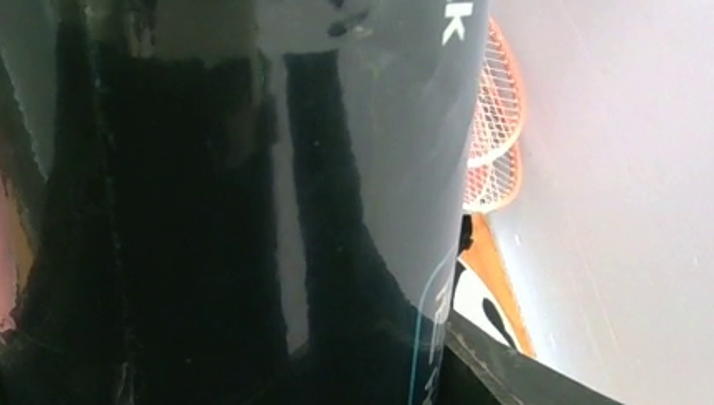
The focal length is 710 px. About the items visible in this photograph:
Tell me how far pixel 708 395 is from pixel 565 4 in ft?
1.024

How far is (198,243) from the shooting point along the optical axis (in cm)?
7.2

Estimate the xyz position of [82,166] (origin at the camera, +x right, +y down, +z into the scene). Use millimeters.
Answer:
(-28, -4, 69)

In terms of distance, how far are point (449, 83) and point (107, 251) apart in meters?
0.042

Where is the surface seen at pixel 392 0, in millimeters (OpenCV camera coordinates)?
(3, -20, 72)

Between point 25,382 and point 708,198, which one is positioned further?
point 708,198

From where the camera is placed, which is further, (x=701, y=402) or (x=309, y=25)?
(x=701, y=402)

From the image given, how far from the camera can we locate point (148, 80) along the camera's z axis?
0.214 feet

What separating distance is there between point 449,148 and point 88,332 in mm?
47

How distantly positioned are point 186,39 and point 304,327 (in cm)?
3.4

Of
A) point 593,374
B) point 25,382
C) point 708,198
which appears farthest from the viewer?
point 593,374

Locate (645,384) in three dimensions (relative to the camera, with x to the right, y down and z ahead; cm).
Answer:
(21.2, 13.7, 57.6)

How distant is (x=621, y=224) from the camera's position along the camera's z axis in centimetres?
58.4

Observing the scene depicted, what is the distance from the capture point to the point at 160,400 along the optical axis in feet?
0.259

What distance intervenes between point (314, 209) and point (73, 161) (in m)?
0.025

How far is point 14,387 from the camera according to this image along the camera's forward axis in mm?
90

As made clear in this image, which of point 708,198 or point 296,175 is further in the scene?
point 708,198

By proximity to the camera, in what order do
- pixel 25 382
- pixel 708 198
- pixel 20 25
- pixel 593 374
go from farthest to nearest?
1. pixel 593 374
2. pixel 708 198
3. pixel 25 382
4. pixel 20 25

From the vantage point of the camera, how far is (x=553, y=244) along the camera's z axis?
2.025 feet

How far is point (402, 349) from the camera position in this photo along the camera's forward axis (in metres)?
0.091

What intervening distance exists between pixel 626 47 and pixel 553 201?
0.129 m

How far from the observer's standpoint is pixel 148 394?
0.258ft

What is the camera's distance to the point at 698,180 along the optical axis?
0.552 m
